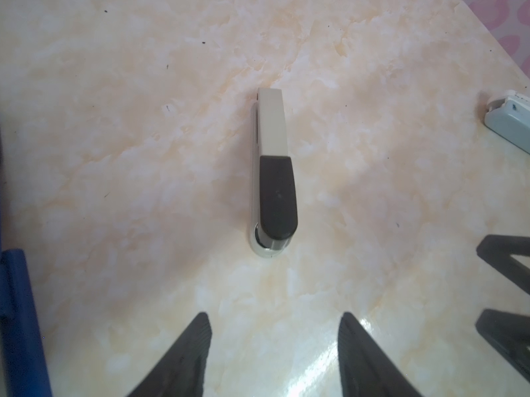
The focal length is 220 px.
Q: sideways + vertical offset from gripper axis to the small grey stapler at pixel (525, 121)
Report lengths in m.
A: 0.307 m right and 0.044 m up, then it's aligned.
Q: For this image, determine the depth of the small grey stapler at pixel (525, 121). Report lengths in m.
A: 0.268 m, roughly.
